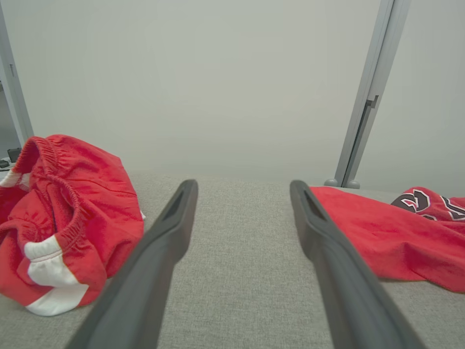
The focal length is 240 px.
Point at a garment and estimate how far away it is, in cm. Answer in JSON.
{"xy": [53, 250], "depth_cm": 18.2}
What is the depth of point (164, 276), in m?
0.070
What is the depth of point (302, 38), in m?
0.595
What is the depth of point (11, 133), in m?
1.503
